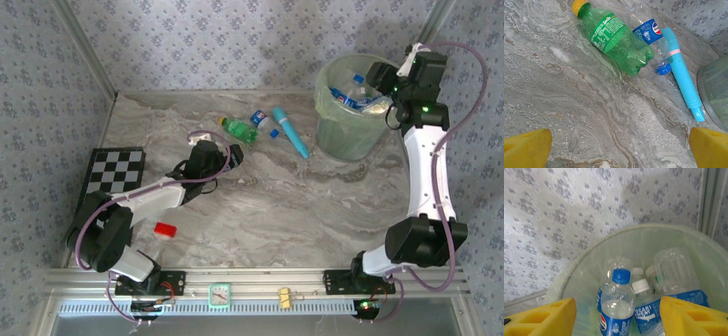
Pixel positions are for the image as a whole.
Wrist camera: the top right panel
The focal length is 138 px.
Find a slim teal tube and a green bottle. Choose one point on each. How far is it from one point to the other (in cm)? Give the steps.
Slim teal tube: pixel (680, 69), depth ≈ 32.0 cm
Green bottle: pixel (616, 38), depth ≈ 21.2 cm
Difference across the image ≈ 15.5 cm
Depth difference = 32.0 - 21.2 = 10.8 cm
Total distance = √(difference across the image² + depth difference²) = √(15.5² + 10.8²) = 18.9 cm
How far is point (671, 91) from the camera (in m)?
0.321
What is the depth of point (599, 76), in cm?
23.4
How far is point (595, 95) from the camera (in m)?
0.218
